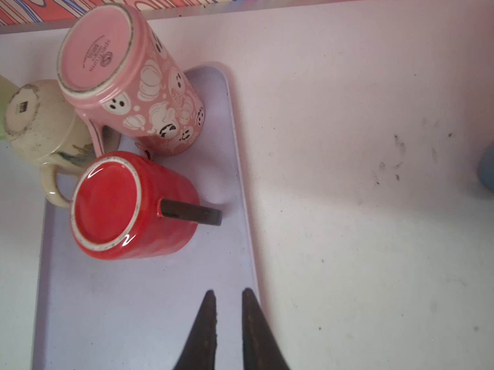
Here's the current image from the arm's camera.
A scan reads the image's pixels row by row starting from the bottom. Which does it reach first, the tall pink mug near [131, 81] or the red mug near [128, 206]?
the red mug

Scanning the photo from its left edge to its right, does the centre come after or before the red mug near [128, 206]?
after

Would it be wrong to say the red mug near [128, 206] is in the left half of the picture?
no

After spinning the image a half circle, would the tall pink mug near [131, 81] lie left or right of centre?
right

